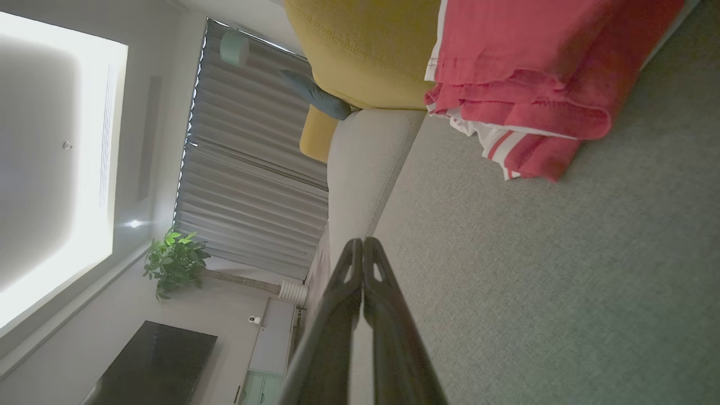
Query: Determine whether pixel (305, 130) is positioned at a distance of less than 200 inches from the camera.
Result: yes
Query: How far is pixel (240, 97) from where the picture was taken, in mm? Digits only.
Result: 3405
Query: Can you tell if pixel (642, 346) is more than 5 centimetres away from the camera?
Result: yes
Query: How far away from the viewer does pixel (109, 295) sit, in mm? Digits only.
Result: 2883
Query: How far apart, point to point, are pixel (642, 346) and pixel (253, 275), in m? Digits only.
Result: 4.320
